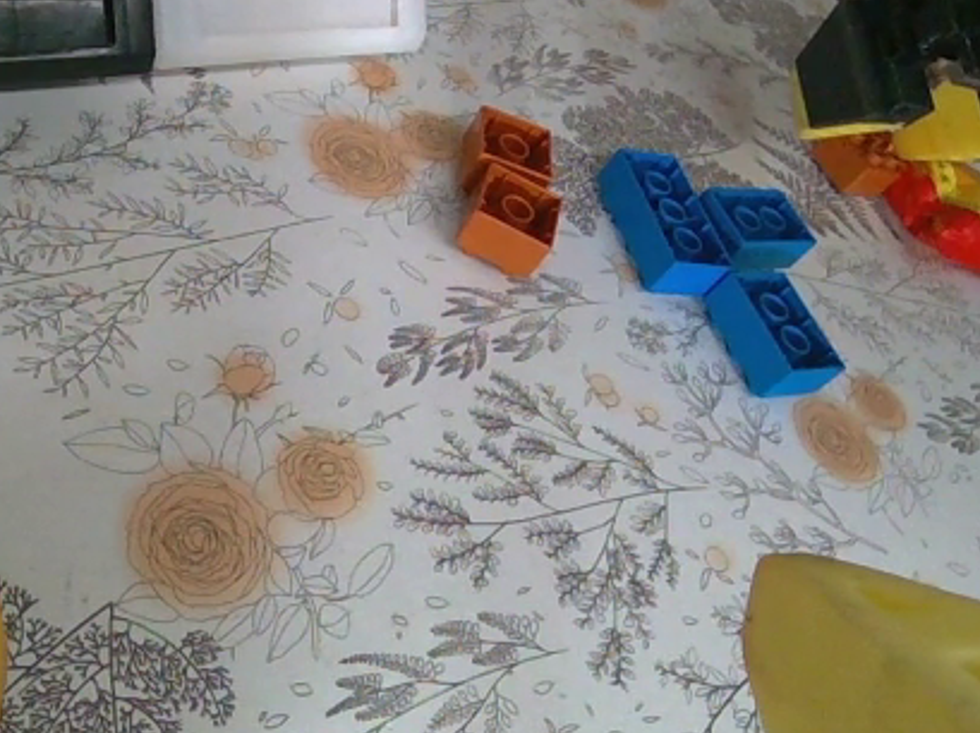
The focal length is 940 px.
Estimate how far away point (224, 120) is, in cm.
35.6
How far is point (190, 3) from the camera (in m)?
0.320
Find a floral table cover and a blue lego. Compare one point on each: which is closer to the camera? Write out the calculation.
Floral table cover: at (372, 532), depth: about 26.9 cm
Blue lego: at (765, 326), depth: about 35.8 cm
Depths: 26.9 < 35.8
Closer: floral table cover
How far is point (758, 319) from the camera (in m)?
0.360
